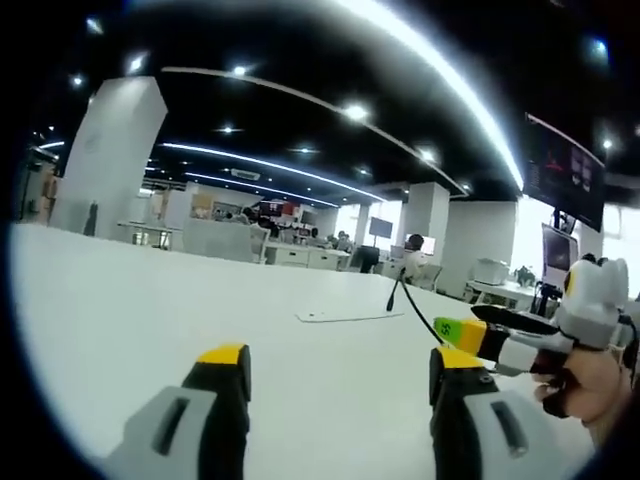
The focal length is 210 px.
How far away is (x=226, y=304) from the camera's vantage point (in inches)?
15.19

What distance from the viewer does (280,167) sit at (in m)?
4.76

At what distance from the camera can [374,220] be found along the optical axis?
14.176ft

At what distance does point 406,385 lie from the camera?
22.4 cm

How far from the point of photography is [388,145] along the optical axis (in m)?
3.65

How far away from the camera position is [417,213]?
4609 mm

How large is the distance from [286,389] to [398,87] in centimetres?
295.6

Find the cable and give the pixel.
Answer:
(421, 317)

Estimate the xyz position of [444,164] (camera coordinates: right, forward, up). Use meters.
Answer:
(2.239, 3.682, 1.678)

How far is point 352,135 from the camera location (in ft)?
11.53

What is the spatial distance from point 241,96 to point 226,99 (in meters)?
0.30

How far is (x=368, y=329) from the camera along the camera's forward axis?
0.41m

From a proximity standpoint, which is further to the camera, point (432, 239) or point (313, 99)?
point (432, 239)

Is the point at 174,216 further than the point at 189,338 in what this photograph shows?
Yes

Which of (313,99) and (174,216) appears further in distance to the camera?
(313,99)

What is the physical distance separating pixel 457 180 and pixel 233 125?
4999mm

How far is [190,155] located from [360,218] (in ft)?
17.13

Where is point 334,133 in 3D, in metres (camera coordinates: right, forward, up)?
(-0.012, 3.520, 2.090)
